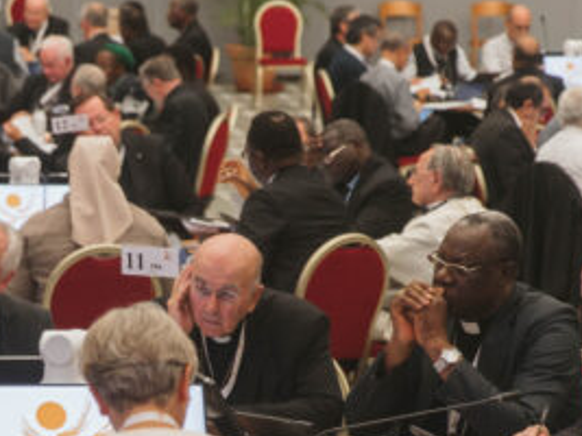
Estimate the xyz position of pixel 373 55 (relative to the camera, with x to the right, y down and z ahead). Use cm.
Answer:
(51, -101, 1221)

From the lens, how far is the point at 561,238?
7578 mm

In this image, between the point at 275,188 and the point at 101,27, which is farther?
the point at 101,27

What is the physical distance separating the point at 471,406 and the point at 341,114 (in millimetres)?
6768

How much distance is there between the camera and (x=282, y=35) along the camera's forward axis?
648 inches

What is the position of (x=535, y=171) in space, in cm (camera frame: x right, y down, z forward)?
(94, -18, 770)

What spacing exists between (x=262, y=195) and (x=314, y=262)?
0.77m

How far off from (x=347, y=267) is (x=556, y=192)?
1.67 metres

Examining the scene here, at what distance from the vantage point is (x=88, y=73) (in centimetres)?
885

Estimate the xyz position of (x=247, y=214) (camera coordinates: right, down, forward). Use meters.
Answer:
(-0.15, -0.01, 6.79)

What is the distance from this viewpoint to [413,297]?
4360 mm

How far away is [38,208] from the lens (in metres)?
7.05

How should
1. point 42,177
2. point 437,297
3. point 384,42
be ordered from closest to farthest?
1. point 437,297
2. point 42,177
3. point 384,42

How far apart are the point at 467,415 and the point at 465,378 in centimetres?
12

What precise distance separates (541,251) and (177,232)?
4.73ft

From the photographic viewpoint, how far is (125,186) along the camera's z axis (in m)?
8.23

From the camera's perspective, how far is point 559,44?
18475 millimetres

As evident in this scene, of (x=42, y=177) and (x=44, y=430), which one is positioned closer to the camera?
(x=44, y=430)

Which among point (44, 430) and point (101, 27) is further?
point (101, 27)

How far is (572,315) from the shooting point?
15.3 feet

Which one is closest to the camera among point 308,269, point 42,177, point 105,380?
point 105,380

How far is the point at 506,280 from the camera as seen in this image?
15.4ft

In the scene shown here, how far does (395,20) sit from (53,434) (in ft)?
48.4
